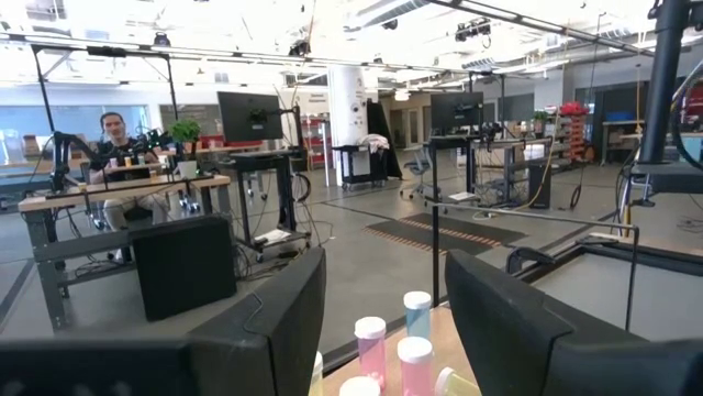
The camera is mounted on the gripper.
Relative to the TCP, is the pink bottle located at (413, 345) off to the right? Yes.
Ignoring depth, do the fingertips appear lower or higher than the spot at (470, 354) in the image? Higher.
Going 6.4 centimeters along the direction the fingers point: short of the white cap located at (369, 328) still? Yes.
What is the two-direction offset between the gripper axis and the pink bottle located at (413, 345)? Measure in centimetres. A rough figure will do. 3 to the right and 14 down
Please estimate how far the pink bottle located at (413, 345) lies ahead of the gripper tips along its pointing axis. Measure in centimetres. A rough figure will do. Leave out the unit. 12
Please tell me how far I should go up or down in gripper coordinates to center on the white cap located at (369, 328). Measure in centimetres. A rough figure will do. 15 down
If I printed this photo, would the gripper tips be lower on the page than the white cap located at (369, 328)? No.
